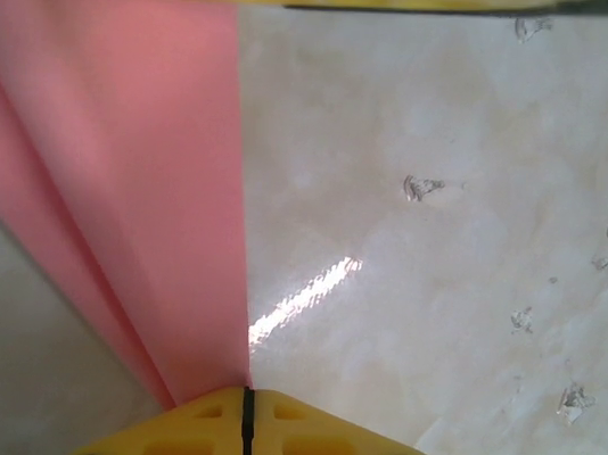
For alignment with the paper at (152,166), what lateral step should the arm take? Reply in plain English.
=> Seen from the wrist camera, the paper is offset from the fingertips by 2 centimeters to the left.
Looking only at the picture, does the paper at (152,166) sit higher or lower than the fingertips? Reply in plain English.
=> In the picture, the paper at (152,166) appears higher than the fingertips.
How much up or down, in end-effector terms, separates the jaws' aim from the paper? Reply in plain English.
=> The gripper's vertical error to the paper, expressed in its own frame, is 5 centimeters up.
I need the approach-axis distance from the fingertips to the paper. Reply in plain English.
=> Projected onto the approach axis, the distance from the fingertips to the paper comes to 1 centimeter.
